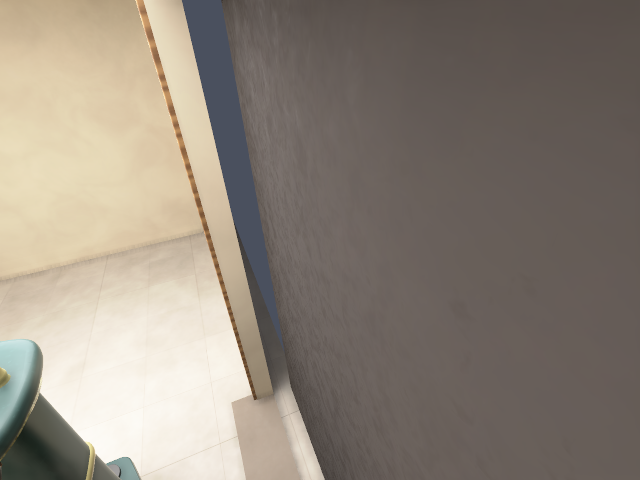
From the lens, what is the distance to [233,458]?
1.77 metres

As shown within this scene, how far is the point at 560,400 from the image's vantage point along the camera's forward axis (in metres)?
0.23

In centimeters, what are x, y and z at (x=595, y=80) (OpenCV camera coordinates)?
(13.3, -7.7, 16.2)

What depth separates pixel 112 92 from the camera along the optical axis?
2.77 m

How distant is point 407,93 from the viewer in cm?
29.7

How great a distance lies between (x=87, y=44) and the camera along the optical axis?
2558 mm

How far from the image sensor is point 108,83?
272.6 centimetres

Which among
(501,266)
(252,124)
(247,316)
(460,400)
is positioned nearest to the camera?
(501,266)

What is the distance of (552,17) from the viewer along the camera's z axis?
6.80 inches

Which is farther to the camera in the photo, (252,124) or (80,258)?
(80,258)

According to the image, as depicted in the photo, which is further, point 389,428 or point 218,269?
point 218,269

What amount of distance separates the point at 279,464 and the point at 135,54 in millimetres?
3096

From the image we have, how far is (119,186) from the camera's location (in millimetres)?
3143

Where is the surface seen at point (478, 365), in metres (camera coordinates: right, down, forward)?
(0.143, 0.113, 0.302)

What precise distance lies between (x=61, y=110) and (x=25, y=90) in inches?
9.40

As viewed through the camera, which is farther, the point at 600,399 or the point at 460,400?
the point at 460,400

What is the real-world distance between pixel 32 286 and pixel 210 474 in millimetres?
2594

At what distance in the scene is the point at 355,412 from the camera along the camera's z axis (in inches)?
29.68

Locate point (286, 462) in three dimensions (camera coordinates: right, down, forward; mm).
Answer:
(-172, 1144, 1723)

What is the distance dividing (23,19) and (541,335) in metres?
3.50

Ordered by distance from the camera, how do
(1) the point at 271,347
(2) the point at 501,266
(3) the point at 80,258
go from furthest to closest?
(3) the point at 80,258 → (1) the point at 271,347 → (2) the point at 501,266

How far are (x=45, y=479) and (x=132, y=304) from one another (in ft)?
6.62

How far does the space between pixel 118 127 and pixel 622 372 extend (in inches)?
137.27
